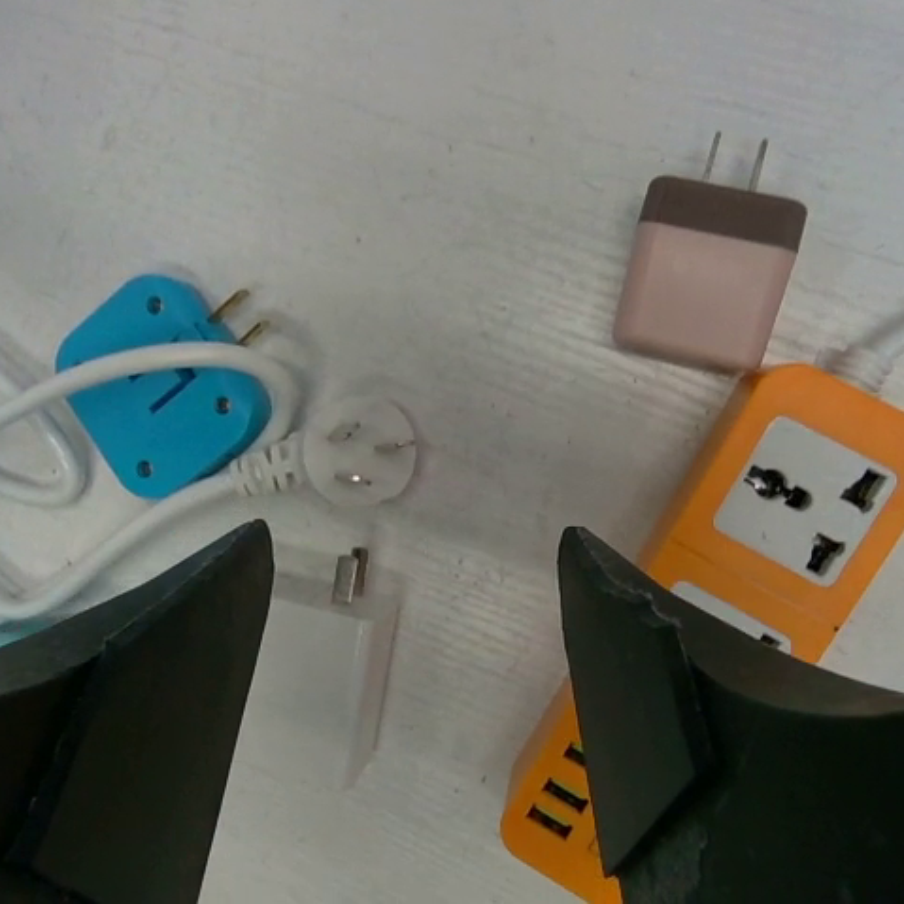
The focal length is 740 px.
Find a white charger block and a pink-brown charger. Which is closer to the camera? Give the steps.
White charger block: pixel (331, 652), depth ≈ 22.3 cm
Pink-brown charger: pixel (708, 272), depth ≈ 19.3 cm
Compare the depths: 19.3 < 22.3
Closer to the camera: pink-brown charger
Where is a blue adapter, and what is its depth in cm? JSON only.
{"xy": [172, 402], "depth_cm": 24.1}
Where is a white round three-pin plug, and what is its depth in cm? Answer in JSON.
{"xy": [350, 459], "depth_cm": 21.8}
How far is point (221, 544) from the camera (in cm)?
13.0
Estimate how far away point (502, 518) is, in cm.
23.7
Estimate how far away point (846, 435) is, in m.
0.184
